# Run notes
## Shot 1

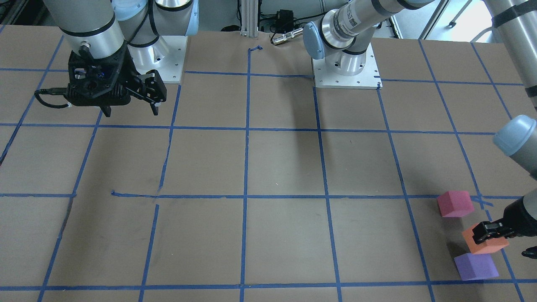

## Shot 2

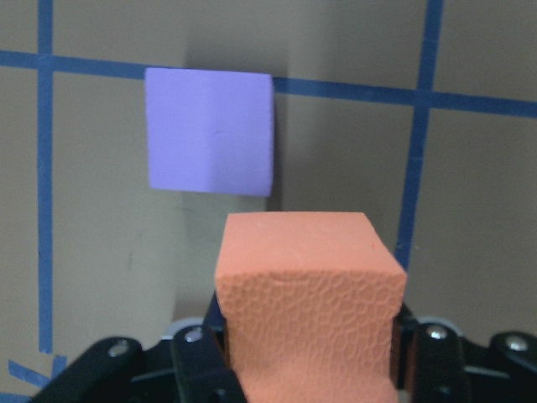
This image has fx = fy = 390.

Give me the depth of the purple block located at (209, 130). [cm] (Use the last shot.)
19.9 centimeters
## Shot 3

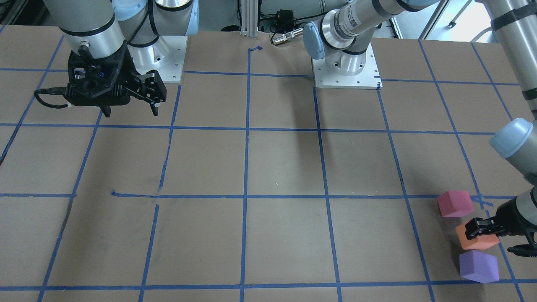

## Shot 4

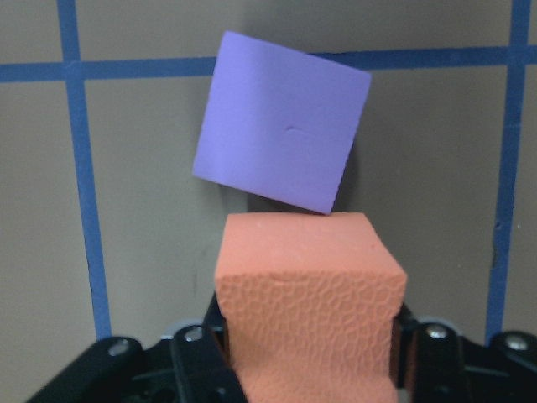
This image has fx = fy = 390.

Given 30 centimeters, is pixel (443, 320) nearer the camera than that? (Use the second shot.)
yep
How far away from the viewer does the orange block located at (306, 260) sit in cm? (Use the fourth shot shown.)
12.5 centimeters
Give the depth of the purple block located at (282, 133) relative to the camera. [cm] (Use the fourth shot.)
15.5 centimeters
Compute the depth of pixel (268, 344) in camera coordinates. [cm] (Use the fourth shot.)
12.4 centimeters
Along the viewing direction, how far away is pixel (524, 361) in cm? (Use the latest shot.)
9.5 centimeters
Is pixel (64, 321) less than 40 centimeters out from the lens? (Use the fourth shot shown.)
yep
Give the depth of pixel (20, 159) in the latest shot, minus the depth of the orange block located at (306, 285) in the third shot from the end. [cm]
10.3 centimeters
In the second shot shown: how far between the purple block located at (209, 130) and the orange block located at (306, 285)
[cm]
10.9 centimeters
